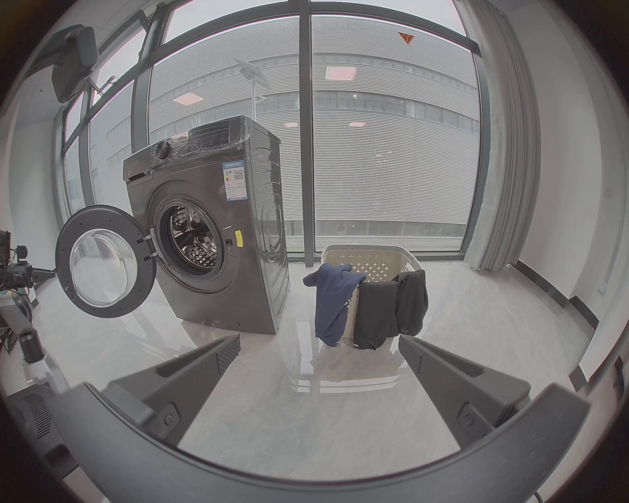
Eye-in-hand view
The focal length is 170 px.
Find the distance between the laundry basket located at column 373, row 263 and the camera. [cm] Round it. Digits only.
79
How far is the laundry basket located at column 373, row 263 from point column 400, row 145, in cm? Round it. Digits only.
92
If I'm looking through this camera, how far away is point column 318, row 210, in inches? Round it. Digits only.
50
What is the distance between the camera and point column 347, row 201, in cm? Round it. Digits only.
123
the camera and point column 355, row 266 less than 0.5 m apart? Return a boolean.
false
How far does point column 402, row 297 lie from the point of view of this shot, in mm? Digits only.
537
